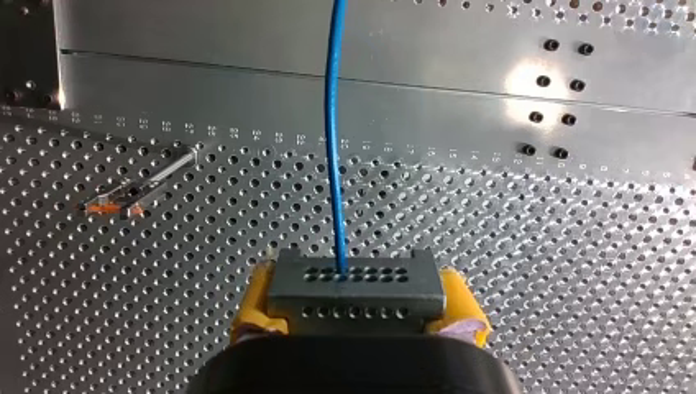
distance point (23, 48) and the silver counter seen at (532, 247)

about 19.2 in

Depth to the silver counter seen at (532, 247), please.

about 19.0 in

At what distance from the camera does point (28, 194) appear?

about 18.1 in

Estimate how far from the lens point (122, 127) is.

about 17.4 in

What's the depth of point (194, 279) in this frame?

about 19.2 in

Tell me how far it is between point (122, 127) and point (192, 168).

about 2.7 in

